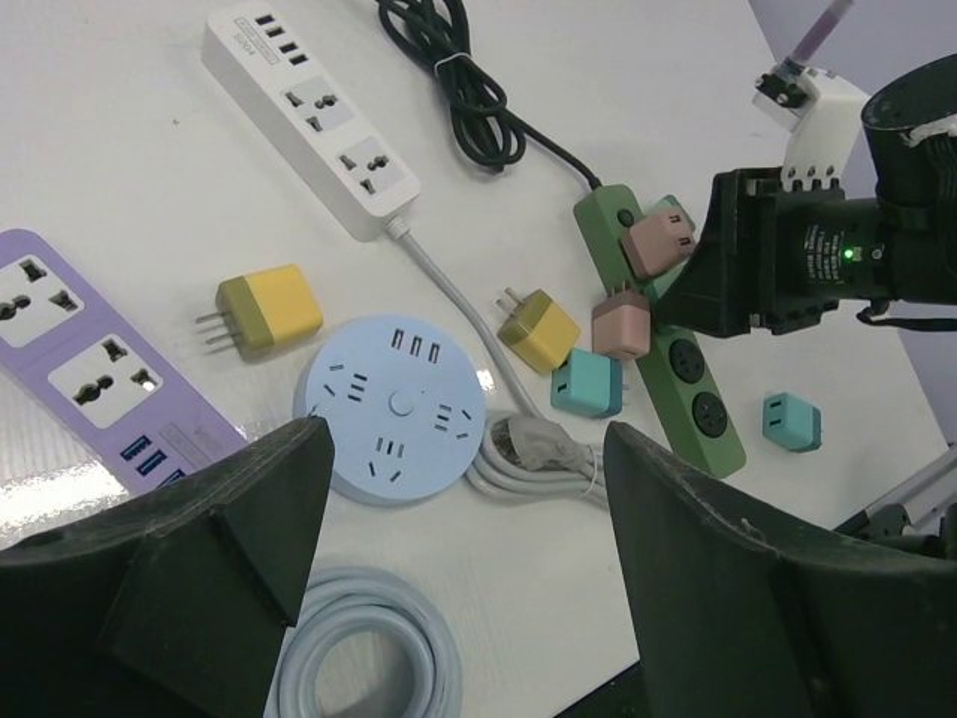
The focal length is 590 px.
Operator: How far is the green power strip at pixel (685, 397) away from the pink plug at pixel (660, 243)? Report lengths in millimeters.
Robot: 117 mm.
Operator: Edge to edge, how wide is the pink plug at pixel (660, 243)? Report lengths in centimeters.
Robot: 5.1 cm.
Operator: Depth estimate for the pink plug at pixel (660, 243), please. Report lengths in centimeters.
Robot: 42.5 cm.
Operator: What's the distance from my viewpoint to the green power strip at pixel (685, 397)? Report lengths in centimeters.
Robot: 44.4 cm.
